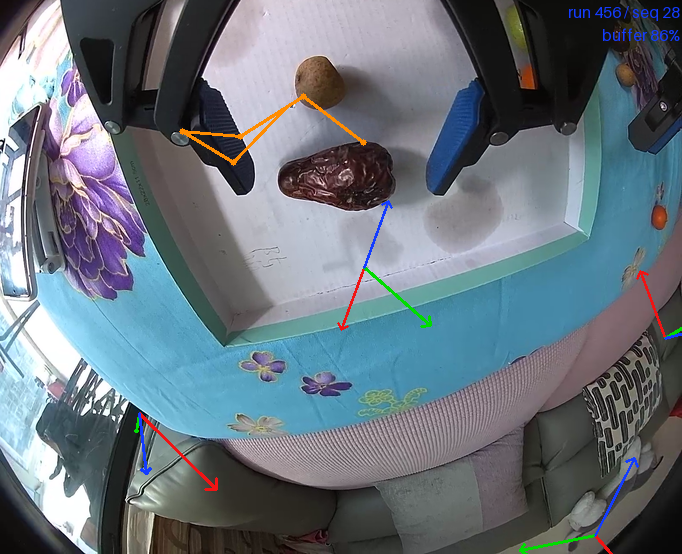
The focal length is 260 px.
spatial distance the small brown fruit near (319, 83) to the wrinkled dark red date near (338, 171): 42mm.
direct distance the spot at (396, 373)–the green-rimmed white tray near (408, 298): 120mm.
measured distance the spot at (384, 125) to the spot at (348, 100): 24mm.
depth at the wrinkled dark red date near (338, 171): 114mm.
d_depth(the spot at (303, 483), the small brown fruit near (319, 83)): 348mm.
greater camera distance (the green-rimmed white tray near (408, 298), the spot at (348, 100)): The green-rimmed white tray near (408, 298).
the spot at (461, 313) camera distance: 205mm.
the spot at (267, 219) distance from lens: 147mm.
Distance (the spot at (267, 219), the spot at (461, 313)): 172mm.
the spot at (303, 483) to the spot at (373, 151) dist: 667mm.
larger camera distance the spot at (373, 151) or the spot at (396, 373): The spot at (396, 373).
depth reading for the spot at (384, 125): 126mm.
